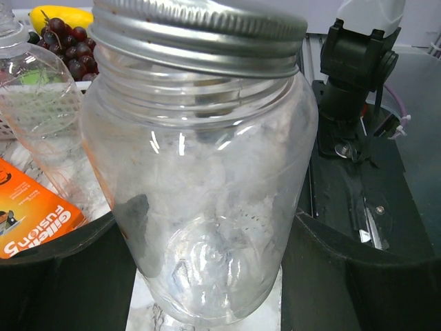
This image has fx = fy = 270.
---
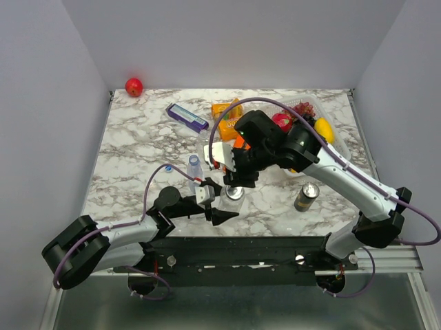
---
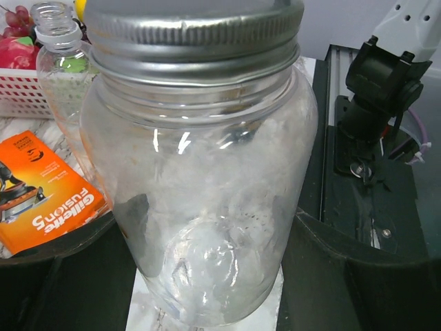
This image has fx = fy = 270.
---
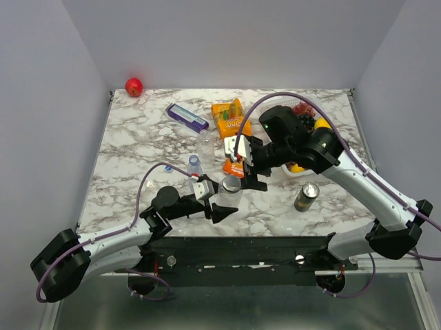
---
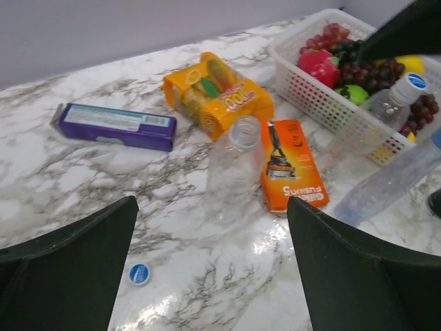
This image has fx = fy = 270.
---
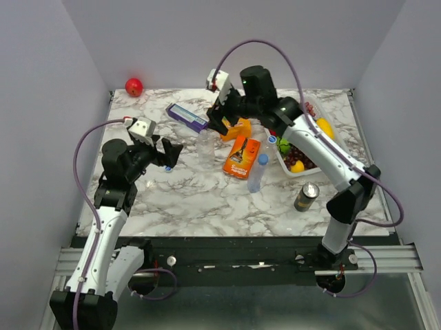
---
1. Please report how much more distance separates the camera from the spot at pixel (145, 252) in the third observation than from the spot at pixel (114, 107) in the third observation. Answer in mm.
Around 29 mm, I think.
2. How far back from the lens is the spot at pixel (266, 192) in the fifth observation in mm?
Close to 439 mm.
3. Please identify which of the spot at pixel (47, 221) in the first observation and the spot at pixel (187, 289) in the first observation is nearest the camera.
The closer one is the spot at pixel (187, 289) in the first observation.
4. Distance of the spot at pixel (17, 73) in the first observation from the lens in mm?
I'd estimate 201 mm.
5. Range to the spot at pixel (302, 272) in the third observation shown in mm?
I'd say 98 mm.
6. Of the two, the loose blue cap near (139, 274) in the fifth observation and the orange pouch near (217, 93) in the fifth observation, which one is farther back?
That's the orange pouch.
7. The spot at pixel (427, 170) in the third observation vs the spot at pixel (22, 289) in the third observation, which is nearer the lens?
Going with the spot at pixel (22, 289) in the third observation.
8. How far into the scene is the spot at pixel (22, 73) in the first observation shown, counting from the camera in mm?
Its depth is about 203 mm.
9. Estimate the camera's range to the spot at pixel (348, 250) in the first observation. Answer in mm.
Its depth is about 77 mm.
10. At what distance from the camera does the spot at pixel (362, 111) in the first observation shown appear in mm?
430 mm.
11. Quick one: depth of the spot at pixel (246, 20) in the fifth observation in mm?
About 691 mm from the camera.
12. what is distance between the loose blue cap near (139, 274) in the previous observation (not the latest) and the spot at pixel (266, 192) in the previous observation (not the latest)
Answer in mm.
Roughly 224 mm in a straight line.
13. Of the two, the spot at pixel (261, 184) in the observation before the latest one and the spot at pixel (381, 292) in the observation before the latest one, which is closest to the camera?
Closer: the spot at pixel (381, 292) in the observation before the latest one
